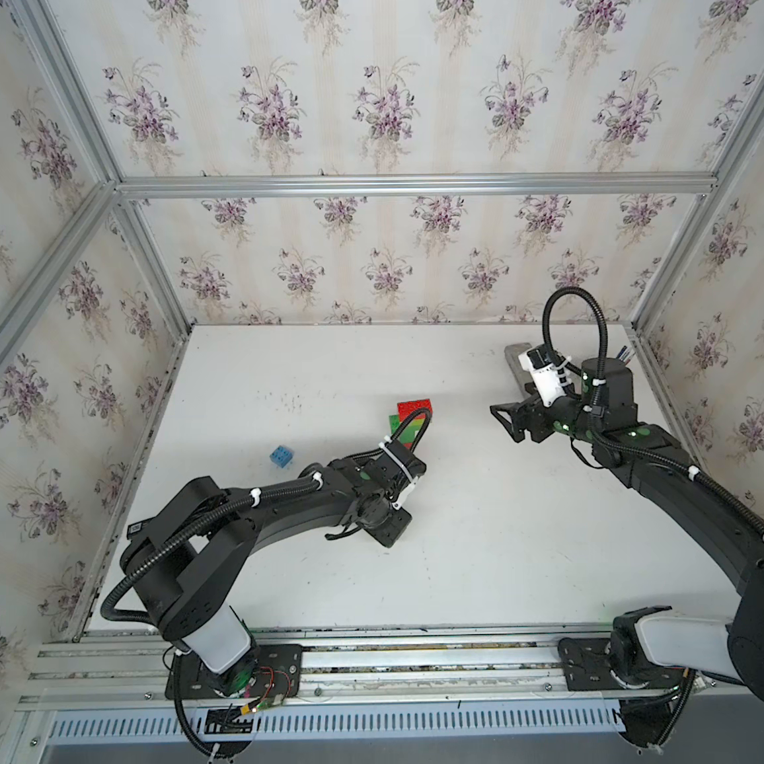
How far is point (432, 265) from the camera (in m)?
1.133
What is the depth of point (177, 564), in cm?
45.9
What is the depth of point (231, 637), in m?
0.596
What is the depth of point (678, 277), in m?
1.125
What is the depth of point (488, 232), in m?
1.083
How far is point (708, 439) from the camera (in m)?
1.034
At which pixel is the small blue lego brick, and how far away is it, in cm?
(281, 455), 97.0 cm
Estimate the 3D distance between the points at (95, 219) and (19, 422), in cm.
36.7
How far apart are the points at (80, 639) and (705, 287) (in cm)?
136.1
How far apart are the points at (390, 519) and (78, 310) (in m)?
0.670
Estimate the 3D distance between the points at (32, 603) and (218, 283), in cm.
71.6
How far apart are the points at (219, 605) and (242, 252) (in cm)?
81.7
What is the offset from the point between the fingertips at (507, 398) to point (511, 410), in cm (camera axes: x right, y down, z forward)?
-1.5, 1.4, -10.1
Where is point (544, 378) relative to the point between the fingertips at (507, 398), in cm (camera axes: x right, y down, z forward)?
3.5, -3.6, -10.1
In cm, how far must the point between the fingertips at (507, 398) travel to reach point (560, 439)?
12.3
